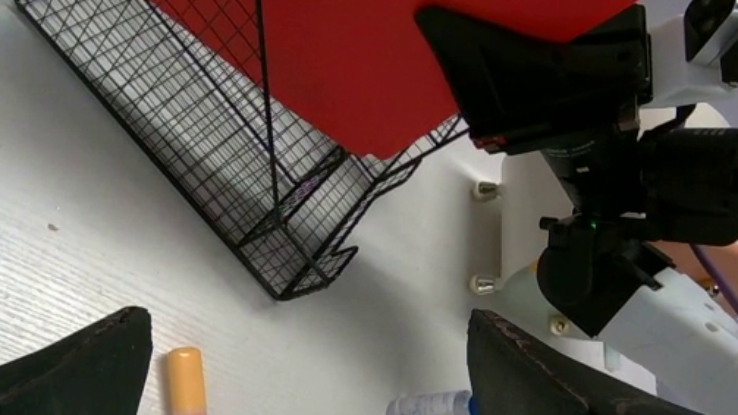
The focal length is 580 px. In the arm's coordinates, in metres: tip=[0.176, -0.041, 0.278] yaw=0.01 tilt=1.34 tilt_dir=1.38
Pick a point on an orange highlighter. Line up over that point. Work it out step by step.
Orange highlighter: pixel (185, 365)
Where the gripper would land: (31, 410)
Error right in the image ≈ 0.089 m
Error up in the image ≈ 0.035 m
Image right, in the arm's axes = (cos(yaw), sin(yaw)) = (cos(0.01), sin(0.01)) = (1.000, 0.010)
Image up, in the arm's axes = (-sin(yaw), cos(yaw)) = (-0.010, 1.000)
Move = error right × image right + error up × image up = 0.089 × (1.000, 0.010) + 0.035 × (-0.010, 1.000) = (0.089, 0.036) m
Goal = tip + move = (0.176, -0.041) + (0.089, 0.036) = (0.265, -0.005) m
Distance to move = √(0.089² + 0.036²) = 0.096 m
Lined up already (within 0.02 m)? 0.096 ≥ 0.02, so no
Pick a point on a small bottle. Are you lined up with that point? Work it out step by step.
Small bottle: pixel (436, 412)
Where the gripper would land: (31, 410)
Error right in the image ≈ 0.293 m
Error up in the image ≈ 0.014 m
Image right, in the arm's axes = (cos(yaw), sin(yaw)) = (cos(0.01), sin(0.01)) = (1.000, 0.010)
Image up, in the arm's axes = (-sin(yaw), cos(yaw)) = (-0.010, 1.000)
Move = error right × image right + error up × image up = 0.293 × (1.000, 0.010) + 0.014 × (-0.010, 1.000) = (0.293, 0.017) m
Goal = tip + move = (0.176, -0.041) + (0.293, 0.017) = (0.469, -0.024) m
Distance to move = √(0.293² + 0.017²) = 0.293 m
Lined up (within 0.02 m)? 0.293 ≥ 0.02, so no
